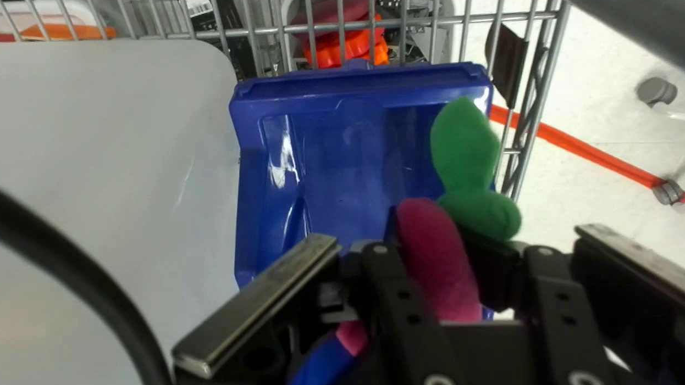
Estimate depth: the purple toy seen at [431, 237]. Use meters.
It's roughly 0.133 m from the lens.
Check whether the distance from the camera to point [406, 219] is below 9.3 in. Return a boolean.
True
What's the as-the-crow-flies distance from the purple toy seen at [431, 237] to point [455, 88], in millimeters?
About 115 mm.
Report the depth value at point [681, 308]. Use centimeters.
The camera is 9.4 cm from point [681, 308].
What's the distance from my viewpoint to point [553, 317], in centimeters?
Roughly 8.5 cm from the viewpoint.
